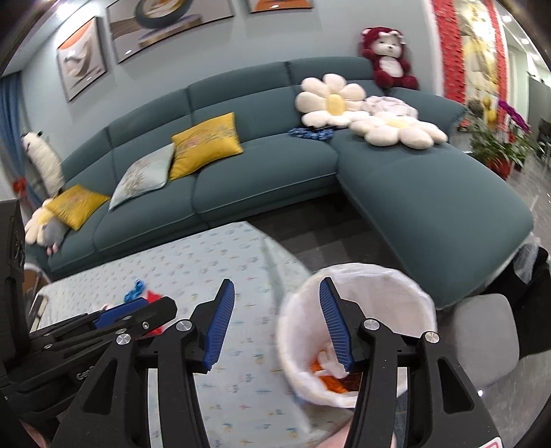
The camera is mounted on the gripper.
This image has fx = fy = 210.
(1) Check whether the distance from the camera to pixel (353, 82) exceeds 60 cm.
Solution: Yes
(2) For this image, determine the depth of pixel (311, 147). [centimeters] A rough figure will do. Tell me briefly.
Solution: Somewhere near 98 cm.
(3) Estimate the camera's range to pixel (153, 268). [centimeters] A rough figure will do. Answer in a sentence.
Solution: The depth is 51 cm.
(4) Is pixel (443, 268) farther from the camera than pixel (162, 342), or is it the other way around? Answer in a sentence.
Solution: Pixel (443, 268), it's more distant.
